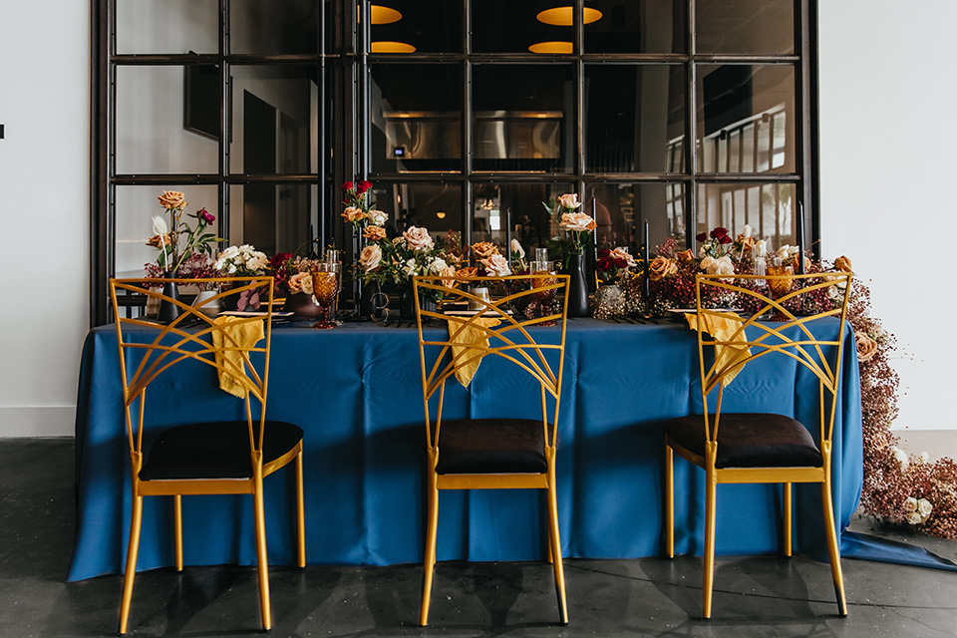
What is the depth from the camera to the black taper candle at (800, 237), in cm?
262.5
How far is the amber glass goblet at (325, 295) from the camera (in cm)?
244.9
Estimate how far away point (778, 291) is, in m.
2.480
